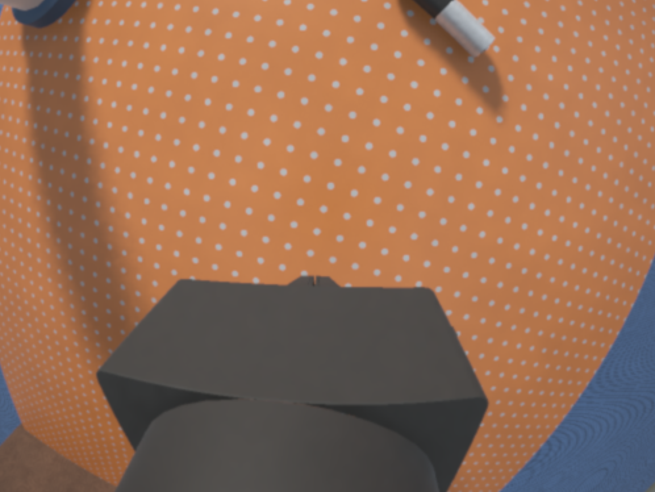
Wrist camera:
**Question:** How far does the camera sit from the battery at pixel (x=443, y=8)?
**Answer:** 14.1 cm

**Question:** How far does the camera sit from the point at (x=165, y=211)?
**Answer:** 19.9 cm

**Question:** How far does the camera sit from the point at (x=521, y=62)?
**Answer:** 16.1 cm

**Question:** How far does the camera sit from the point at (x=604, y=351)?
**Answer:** 22.3 cm

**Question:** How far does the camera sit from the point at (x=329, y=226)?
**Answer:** 19.8 cm

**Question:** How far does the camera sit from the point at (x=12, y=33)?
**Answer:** 15.7 cm

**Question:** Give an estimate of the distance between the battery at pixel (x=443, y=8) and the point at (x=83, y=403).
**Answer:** 45.9 cm

